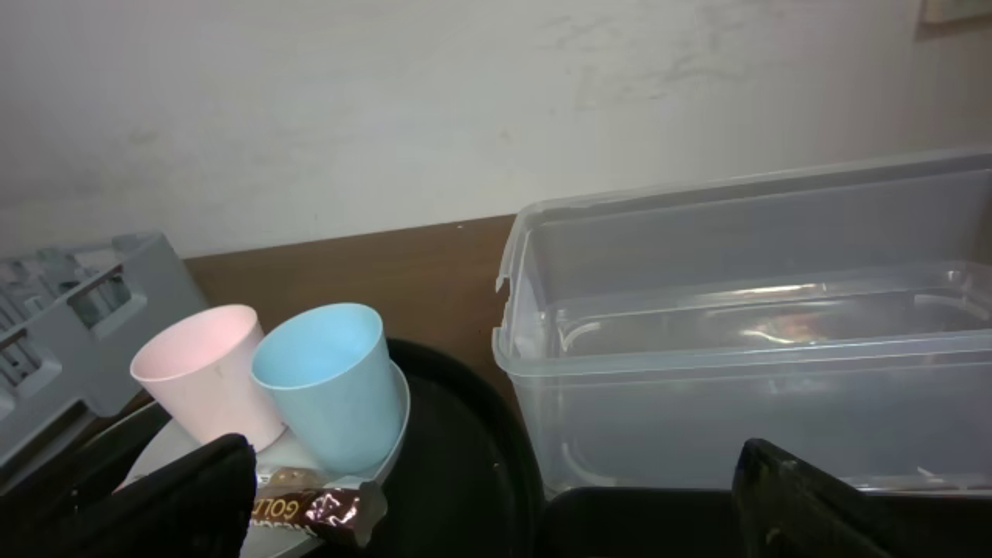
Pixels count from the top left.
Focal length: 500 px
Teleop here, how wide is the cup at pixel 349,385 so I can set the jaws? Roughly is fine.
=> approx. 7 cm
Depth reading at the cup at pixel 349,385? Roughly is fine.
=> approx. 26 cm
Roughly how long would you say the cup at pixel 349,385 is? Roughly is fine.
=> approx. 10 cm
